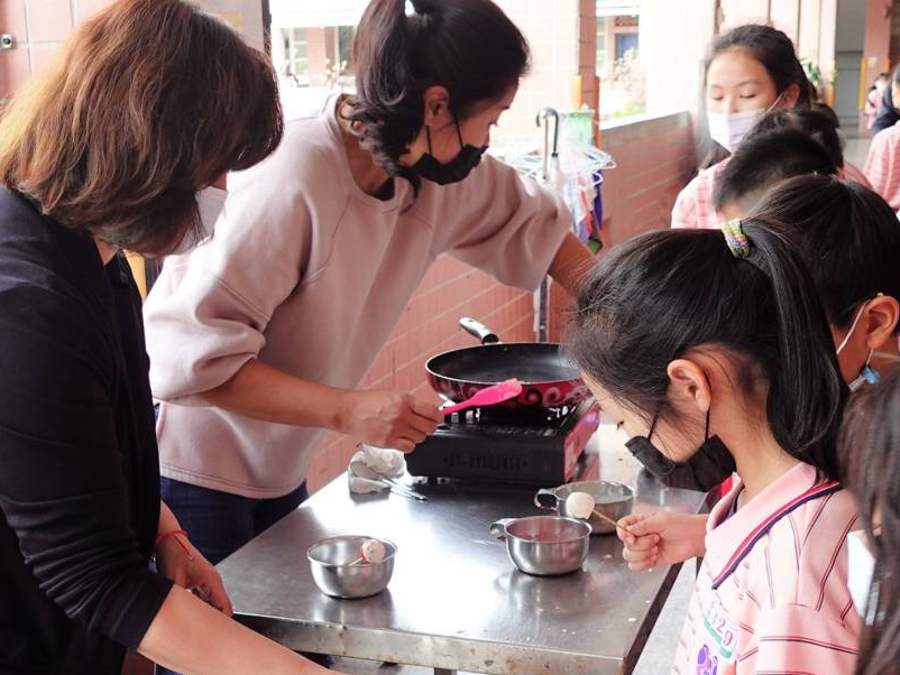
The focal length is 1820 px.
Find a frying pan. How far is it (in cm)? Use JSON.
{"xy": [504, 366], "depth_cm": 283.1}
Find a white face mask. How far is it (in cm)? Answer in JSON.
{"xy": [861, 574], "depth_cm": 159.2}
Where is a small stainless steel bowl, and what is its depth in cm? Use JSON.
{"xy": [600, 498], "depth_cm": 255.0}
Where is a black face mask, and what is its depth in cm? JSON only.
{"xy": [692, 467], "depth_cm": 195.2}
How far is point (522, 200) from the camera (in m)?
2.840
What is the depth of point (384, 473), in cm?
269.2
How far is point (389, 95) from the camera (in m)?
2.344
